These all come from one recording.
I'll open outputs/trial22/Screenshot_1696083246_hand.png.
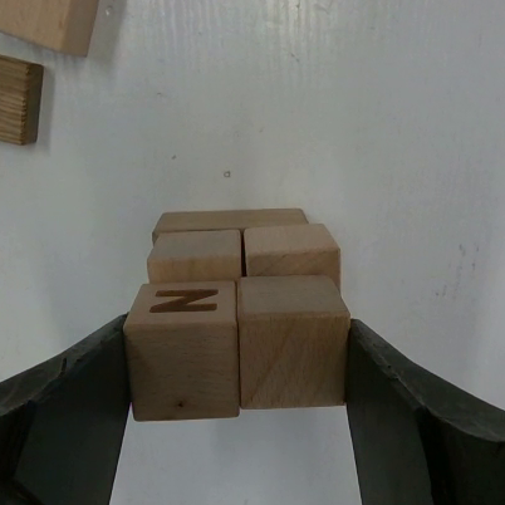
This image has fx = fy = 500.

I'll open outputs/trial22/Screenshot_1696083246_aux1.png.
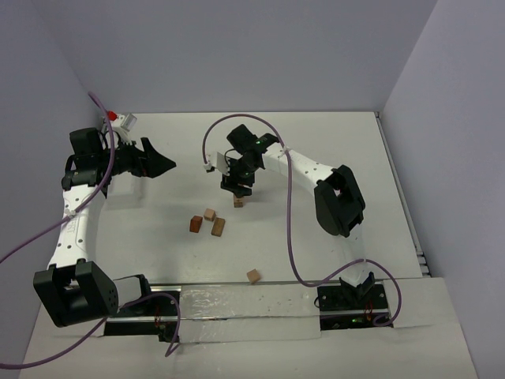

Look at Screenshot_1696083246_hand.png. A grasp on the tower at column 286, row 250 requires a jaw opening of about 58 mm.
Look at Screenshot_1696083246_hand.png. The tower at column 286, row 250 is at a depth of 157 mm.
